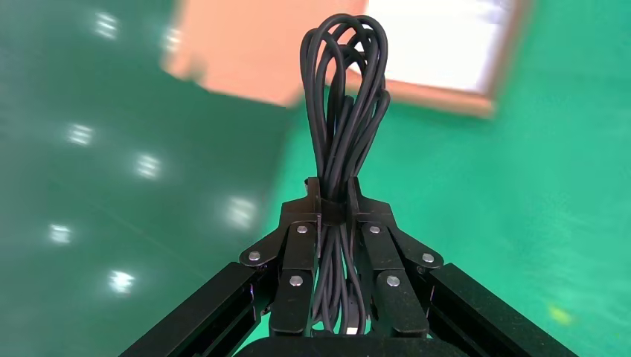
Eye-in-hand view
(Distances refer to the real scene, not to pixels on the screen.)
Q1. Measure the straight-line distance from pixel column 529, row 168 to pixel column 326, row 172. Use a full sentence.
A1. The distance from pixel column 529, row 168 to pixel column 326, row 172 is 24.2 cm.

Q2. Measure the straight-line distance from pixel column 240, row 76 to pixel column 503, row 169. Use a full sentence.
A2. The distance from pixel column 240, row 76 to pixel column 503, row 169 is 32.2 cm.

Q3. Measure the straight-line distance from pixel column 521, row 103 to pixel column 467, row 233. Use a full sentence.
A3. The distance from pixel column 521, row 103 to pixel column 467, row 233 is 13.5 cm.

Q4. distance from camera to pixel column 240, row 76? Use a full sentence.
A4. The camera sees pixel column 240, row 76 at a depth of 41.5 cm.

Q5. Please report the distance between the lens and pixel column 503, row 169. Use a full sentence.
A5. Pixel column 503, row 169 lies at roughly 31.2 cm from the camera.

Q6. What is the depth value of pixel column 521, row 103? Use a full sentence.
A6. Looking through the camera, pixel column 521, row 103 is about 30.4 cm away.

